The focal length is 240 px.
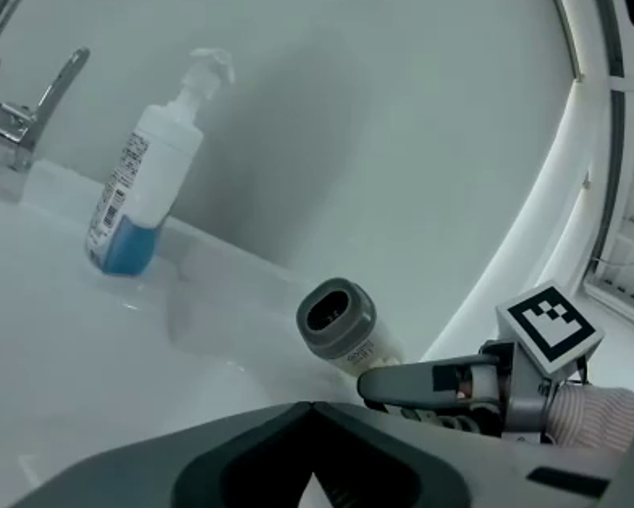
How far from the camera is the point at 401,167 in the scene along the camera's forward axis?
519 mm

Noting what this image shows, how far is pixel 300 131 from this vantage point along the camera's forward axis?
1.275ft

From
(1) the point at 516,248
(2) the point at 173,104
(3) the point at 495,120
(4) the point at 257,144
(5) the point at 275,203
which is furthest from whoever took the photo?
(1) the point at 516,248

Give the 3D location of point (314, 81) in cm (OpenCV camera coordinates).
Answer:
(-0.2, -28.5, 36.9)

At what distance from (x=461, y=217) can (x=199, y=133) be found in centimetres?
75.3

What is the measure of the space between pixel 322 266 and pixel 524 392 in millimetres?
417

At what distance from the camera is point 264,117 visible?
13.92 inches

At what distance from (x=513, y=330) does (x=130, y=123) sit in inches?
18.35

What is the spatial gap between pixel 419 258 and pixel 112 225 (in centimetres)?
68.0

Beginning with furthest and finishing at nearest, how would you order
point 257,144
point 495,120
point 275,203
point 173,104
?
point 495,120
point 275,203
point 257,144
point 173,104

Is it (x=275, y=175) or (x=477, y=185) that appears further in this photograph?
(x=477, y=185)

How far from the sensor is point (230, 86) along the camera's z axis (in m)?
0.31

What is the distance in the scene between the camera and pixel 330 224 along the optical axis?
481 millimetres

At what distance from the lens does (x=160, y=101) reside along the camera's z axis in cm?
27.2

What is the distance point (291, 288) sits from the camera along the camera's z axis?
13.07 inches

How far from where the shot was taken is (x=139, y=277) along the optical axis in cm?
17.5

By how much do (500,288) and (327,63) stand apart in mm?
1003

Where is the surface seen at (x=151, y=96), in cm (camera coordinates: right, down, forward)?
(-21.5, -21.8, 26.4)

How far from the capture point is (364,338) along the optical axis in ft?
0.59

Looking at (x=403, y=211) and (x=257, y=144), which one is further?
(x=403, y=211)

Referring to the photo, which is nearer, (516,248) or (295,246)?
(295,246)

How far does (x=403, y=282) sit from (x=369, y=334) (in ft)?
1.74

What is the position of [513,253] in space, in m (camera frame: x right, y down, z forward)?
(0.833, -0.025, 0.889)
